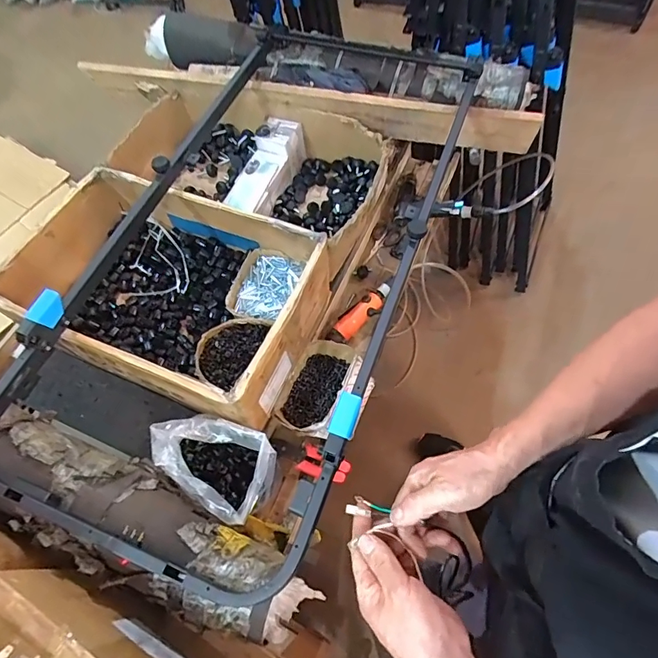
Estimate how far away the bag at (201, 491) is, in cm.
68.5
